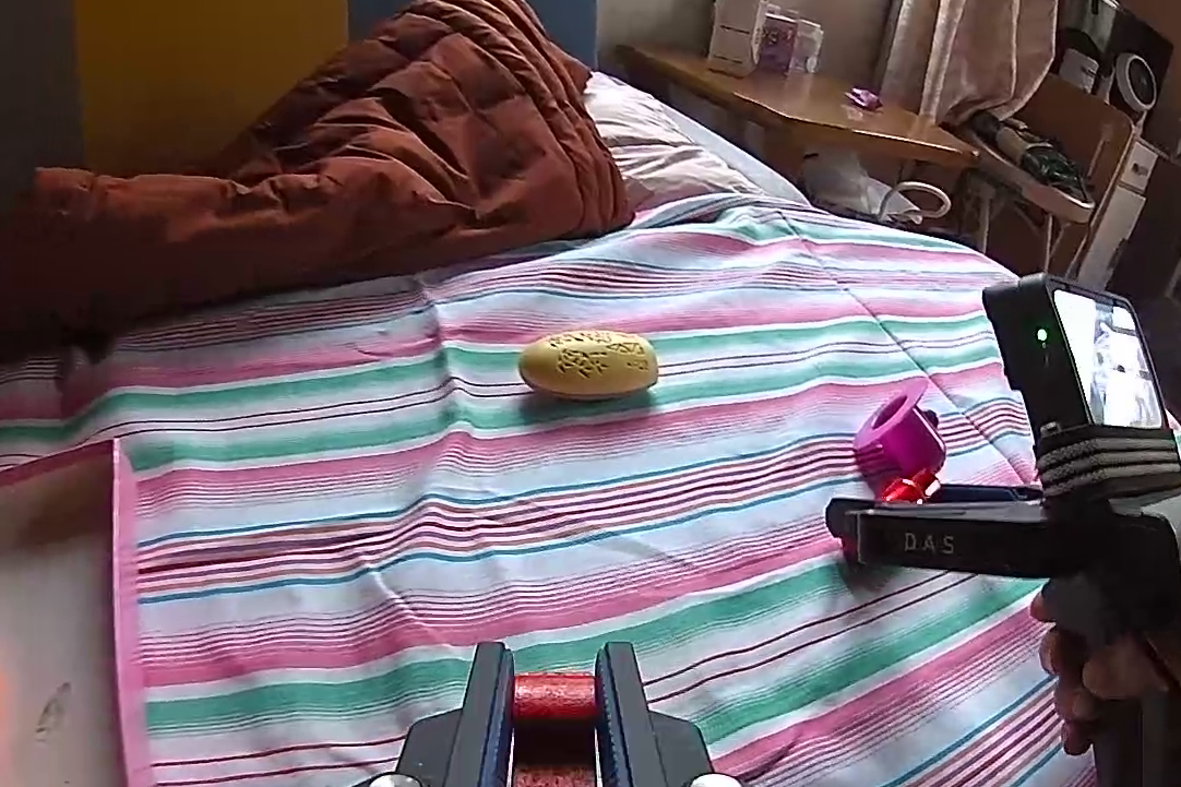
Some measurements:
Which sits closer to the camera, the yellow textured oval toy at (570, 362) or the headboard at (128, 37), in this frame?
yellow textured oval toy
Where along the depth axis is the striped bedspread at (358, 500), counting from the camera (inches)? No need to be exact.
11
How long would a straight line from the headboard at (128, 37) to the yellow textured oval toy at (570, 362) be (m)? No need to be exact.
0.80
